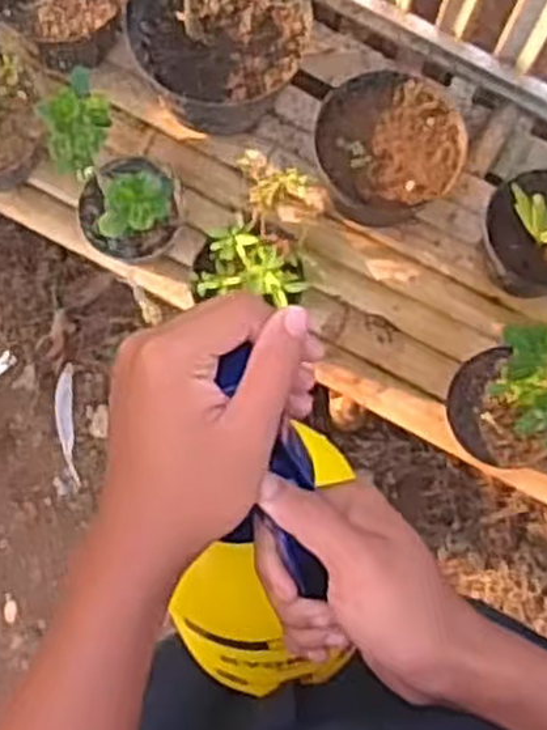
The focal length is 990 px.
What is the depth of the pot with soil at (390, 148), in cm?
122.9
